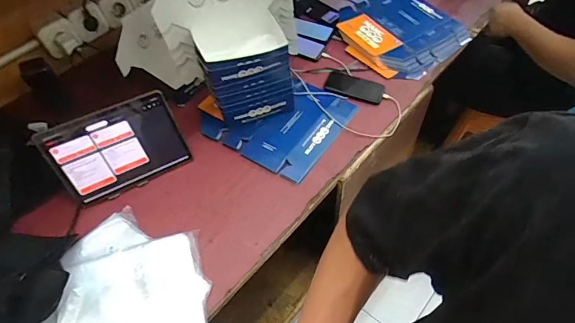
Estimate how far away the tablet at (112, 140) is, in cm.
80.2
